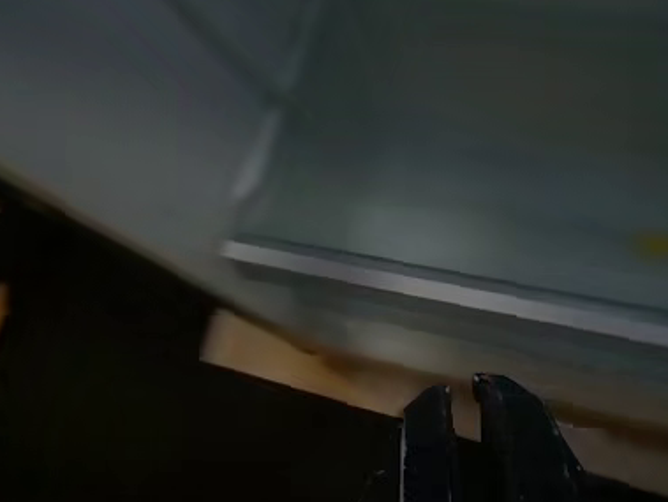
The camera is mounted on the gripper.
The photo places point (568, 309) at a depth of 40 centimeters.
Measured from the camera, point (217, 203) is 49 centimeters away.
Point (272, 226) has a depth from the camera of 50 centimeters.
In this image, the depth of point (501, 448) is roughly 8 centimeters.
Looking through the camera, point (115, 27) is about 38 centimeters away.
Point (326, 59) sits 53 centimeters from the camera.
